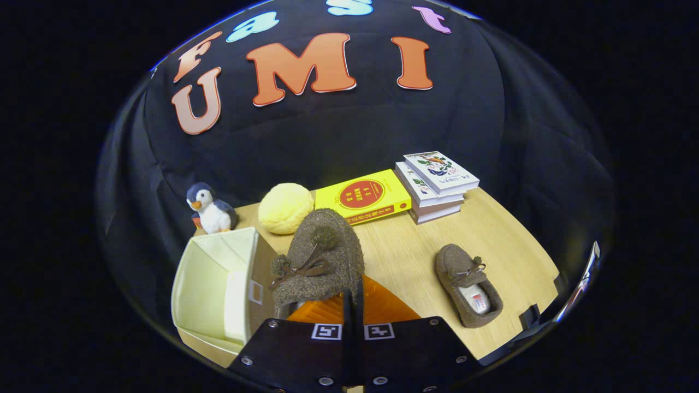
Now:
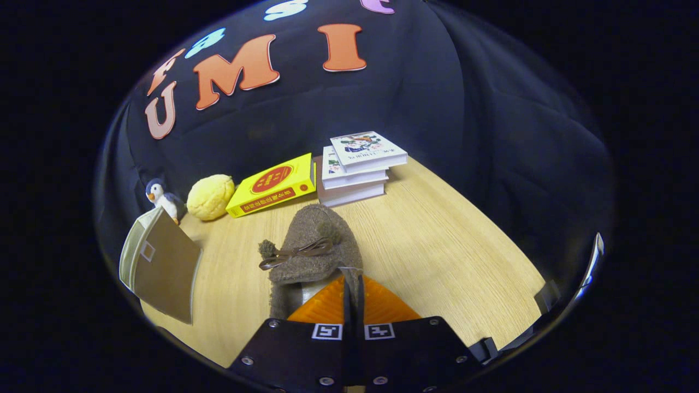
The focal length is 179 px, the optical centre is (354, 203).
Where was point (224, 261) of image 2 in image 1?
hidden
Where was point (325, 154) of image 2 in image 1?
[404, 171]
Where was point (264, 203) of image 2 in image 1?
[361, 219]
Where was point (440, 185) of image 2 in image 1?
[494, 205]
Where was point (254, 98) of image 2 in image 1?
[325, 103]
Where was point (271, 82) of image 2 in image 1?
[347, 88]
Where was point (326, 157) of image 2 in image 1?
[408, 175]
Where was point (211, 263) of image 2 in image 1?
hidden
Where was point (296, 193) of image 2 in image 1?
[395, 210]
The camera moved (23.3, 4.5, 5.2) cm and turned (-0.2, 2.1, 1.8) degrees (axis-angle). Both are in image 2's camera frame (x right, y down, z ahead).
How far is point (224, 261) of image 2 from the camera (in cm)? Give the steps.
Match in image 1: hidden, so can't triangulate
Depth ≈ 29.9 cm
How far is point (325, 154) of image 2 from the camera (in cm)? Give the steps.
Match in image 1: (404, 171)
Lens distortion: too large to triangulate
Depth ≈ 54.5 cm
